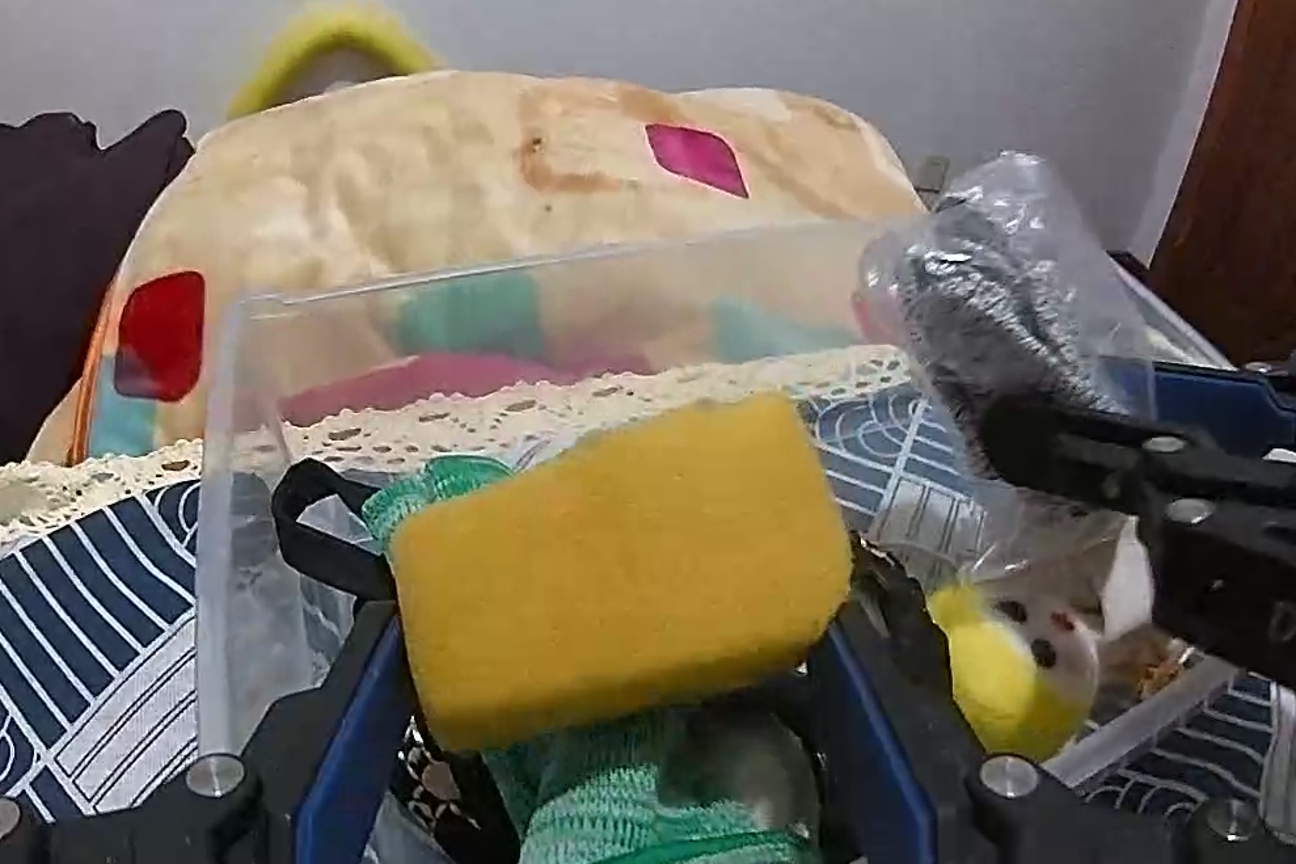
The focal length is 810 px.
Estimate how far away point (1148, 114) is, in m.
1.755
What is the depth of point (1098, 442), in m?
0.132
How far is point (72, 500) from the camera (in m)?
0.221
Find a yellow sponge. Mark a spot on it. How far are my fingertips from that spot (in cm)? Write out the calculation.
Where the fingertips would meet: pixel (616, 625), depth ≈ 13.1 cm
Yellow sponge: pixel (679, 559), depth ≈ 10.4 cm
Forward = object depth - fingertip depth = 10.4 - 13.1 = -2.7 cm
Right of the fingertips ≈ 0.8 cm
Down from the fingertips ≈ -1.6 cm
Total distance = √(forward² + right² + down²) = √((-2.7)² + 0.8² + (-1.6)²) = 3.2 cm
